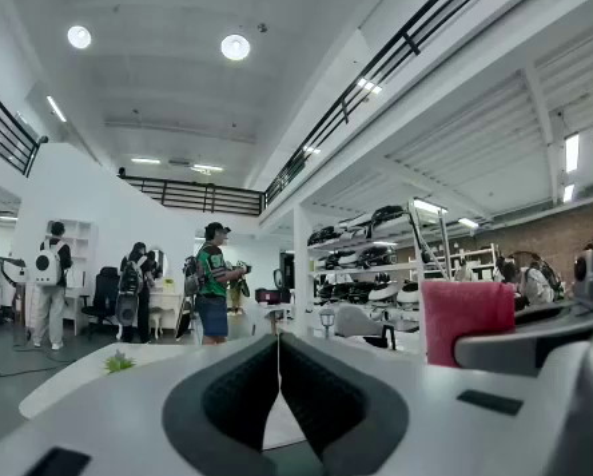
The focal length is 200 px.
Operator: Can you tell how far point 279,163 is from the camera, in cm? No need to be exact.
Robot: 568 centimeters.
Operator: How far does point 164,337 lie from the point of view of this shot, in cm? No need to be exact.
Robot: 274 centimeters.
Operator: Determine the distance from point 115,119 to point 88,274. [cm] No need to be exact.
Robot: 451 centimeters.
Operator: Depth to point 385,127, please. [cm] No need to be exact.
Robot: 184 centimeters.
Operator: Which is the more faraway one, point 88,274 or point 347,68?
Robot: Point 347,68.
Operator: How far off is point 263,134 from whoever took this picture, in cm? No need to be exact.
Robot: 540 centimeters.
